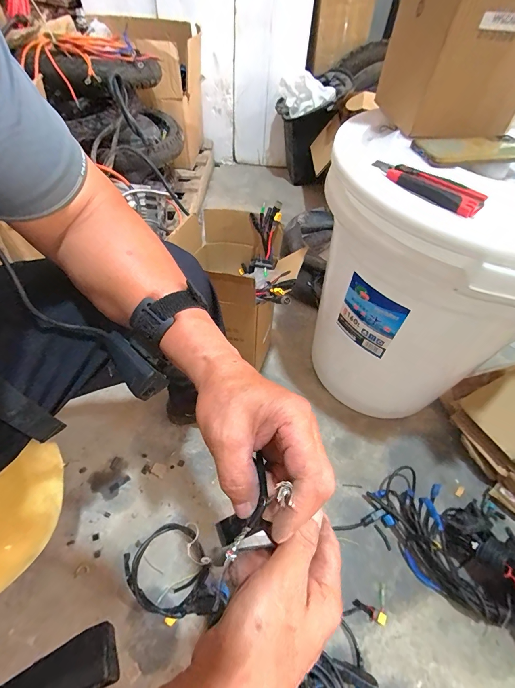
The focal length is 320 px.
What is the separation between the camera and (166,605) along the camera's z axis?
1.828 feet

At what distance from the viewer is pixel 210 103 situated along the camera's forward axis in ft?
4.52

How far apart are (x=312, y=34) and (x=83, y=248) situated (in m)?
1.56

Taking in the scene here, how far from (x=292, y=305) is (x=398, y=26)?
24.96 inches

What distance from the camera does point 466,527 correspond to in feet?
1.94

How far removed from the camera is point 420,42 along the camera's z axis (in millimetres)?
521

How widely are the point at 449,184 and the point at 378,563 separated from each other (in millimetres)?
648

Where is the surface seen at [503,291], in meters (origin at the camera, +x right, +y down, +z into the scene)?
(0.285, -0.060, 0.372)

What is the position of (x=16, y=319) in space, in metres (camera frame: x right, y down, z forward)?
(-0.254, -0.026, 0.340)

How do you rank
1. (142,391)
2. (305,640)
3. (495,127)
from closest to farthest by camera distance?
1. (305,640)
2. (142,391)
3. (495,127)

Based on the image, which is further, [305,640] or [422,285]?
[422,285]

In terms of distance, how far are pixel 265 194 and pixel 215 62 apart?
1.656 feet

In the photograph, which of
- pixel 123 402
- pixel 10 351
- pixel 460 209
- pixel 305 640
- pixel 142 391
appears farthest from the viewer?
pixel 123 402

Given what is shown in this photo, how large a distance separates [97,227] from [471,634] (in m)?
0.84

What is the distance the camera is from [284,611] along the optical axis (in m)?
0.19

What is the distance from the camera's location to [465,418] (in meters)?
0.71

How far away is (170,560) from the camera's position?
1.965 feet

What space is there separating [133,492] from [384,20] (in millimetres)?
2133

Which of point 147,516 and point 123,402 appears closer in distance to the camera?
point 147,516

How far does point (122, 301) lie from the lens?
0.943 feet

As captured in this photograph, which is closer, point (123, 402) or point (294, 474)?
point (294, 474)

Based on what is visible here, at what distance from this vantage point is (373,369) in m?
0.69

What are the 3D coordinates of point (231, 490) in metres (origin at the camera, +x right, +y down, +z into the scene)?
(-0.018, 0.098, 0.216)
